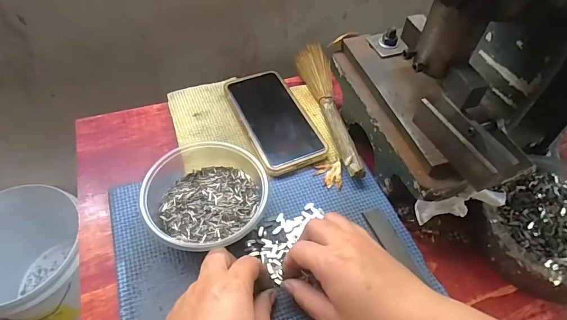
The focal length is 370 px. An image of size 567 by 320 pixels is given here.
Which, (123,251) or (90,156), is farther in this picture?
(90,156)

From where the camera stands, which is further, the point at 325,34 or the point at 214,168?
the point at 325,34

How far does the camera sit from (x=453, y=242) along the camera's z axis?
0.374 m

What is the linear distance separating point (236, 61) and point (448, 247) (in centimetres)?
46.3

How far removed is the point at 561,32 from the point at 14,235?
1.139 meters

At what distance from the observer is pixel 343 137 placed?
16.51 inches

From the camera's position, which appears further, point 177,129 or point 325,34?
point 325,34

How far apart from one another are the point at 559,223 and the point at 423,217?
124mm

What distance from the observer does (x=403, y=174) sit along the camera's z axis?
0.355 metres

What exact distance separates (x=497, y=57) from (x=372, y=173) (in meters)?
0.177

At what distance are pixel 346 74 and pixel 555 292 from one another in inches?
11.37

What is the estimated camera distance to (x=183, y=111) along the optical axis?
1.521 ft

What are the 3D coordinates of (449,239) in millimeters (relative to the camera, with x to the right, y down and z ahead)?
(168, 80, 375)

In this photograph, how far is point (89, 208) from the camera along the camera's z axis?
0.384 meters

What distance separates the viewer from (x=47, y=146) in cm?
72.9

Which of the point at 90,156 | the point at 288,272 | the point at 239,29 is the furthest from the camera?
the point at 239,29

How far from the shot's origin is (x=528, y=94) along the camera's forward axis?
36.7cm

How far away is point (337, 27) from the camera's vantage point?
63.8cm

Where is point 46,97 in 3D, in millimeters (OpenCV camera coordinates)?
(-413, -110, 647)

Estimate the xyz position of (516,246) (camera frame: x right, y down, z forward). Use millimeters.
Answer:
(212, 78, 336)

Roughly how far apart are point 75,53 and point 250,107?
12.74 inches

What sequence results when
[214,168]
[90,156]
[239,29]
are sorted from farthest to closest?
[239,29] > [90,156] > [214,168]

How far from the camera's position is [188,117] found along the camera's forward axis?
45.7 cm
